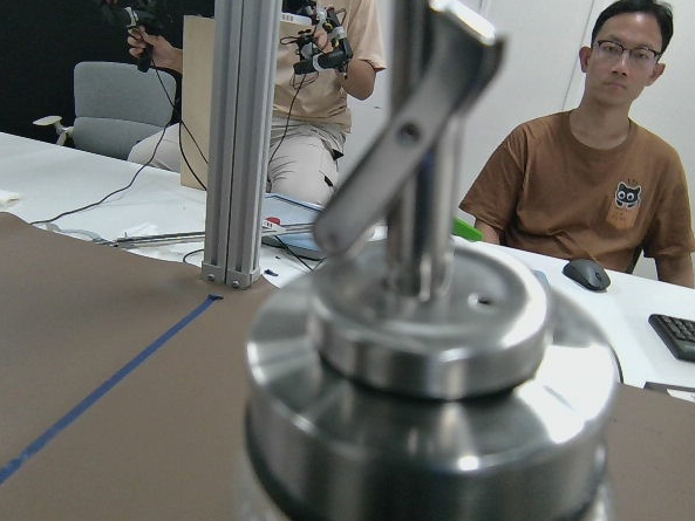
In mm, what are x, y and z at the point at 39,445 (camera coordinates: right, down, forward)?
(-227, 137, 397)

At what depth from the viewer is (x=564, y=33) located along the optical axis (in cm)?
218.4

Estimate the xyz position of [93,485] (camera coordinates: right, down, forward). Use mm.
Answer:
(-176, 156, 373)

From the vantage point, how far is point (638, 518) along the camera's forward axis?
16.52 inches

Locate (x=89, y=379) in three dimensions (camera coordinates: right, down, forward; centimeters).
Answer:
(-22.6, 10.5, 47.3)

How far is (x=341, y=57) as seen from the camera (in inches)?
49.91

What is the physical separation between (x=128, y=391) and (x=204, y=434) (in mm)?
87

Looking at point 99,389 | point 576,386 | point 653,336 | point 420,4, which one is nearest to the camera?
point 420,4

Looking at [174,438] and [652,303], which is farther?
[652,303]

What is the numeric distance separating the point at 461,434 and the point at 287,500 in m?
0.053

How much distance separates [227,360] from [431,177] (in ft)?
1.405

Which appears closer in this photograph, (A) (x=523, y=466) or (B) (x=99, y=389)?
(A) (x=523, y=466)

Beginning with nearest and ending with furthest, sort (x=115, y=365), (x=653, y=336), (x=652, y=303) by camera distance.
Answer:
1. (x=115, y=365)
2. (x=653, y=336)
3. (x=652, y=303)

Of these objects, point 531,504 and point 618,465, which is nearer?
point 531,504

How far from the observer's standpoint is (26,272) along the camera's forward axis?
0.630 metres

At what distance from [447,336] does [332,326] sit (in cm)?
3.2

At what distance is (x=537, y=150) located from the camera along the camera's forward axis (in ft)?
4.752

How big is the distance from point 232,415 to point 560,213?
3.986ft

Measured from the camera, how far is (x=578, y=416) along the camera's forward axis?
145 mm

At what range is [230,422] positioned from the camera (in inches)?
17.77

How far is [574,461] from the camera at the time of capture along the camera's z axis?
0.142 metres

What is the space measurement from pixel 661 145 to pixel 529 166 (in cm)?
34.3

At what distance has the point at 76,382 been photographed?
0.469 meters
